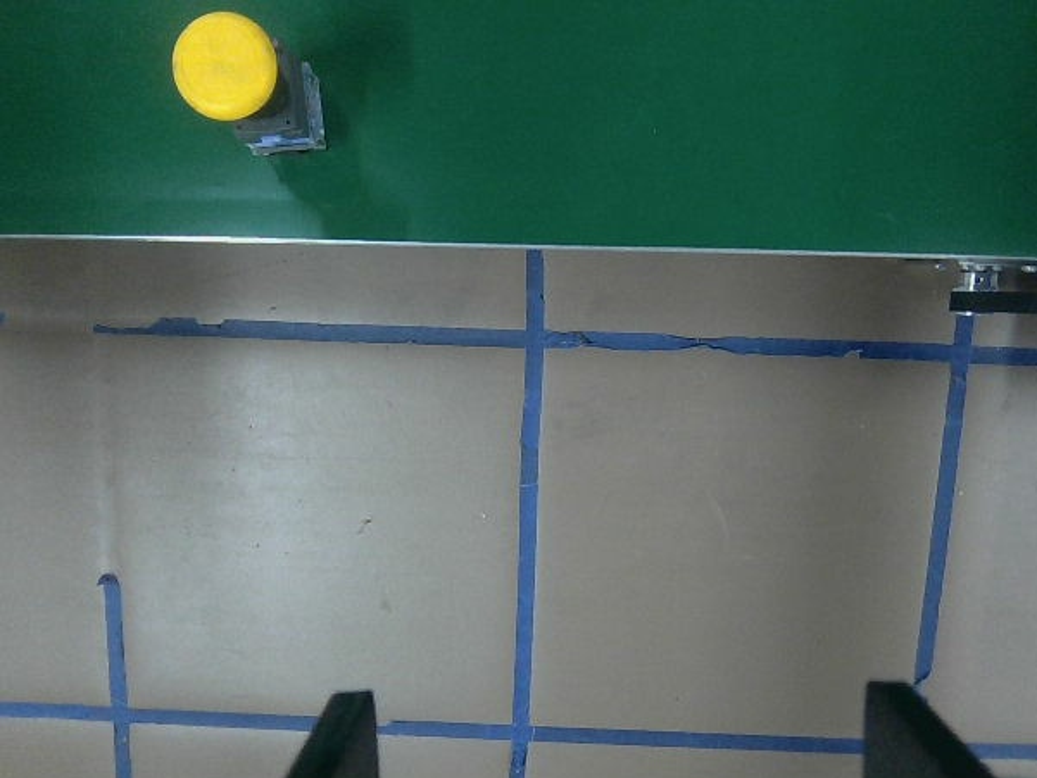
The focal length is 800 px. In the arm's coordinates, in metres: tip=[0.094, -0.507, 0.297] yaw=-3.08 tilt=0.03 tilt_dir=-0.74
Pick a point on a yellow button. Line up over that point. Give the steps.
Yellow button: pixel (225, 56)
Spot straight below the gripper: (588, 466)
Offset right in the picture ≈ -0.136 m
Offset up in the picture ≈ 0.183 m
Picture right, in the arm's axes = (cos(yaw), sin(yaw)) = (cos(-3.08), sin(-3.08)) = (-0.998, -0.062)
Picture up, in the arm's axes = (-sin(yaw), cos(yaw)) = (0.062, -0.998)
Move = offset right * picture right + offset up * picture up = -0.136 * (-0.998, -0.062) + 0.183 * (0.062, -0.998) = (0.147, -0.174) m
Goal = tip + move = (0.094, -0.507) + (0.147, -0.174) = (0.241, -0.681) m
Distance to move = sqrt(0.147^2 + (-0.174)^2) = 0.228 m
Already lined up (within 0.02 m)? 0.228 >= 0.02, so no
